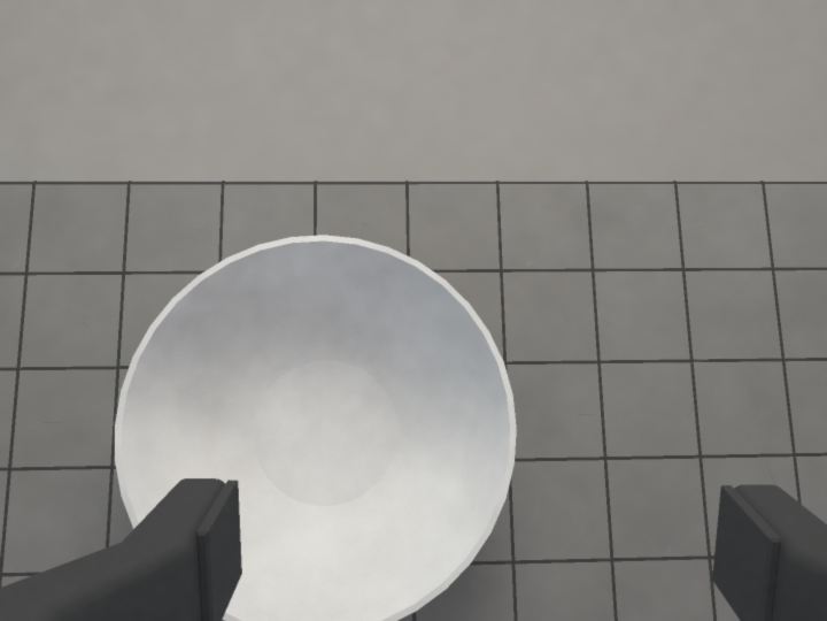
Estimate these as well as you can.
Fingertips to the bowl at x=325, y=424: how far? about 11.2 inches
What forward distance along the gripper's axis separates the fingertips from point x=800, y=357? about 11.8 inches
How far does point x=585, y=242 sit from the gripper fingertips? about 13.1 inches
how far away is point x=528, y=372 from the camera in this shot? about 16.7 inches
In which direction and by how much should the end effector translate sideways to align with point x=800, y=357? right: 8.2 inches
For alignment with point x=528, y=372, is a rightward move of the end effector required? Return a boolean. true
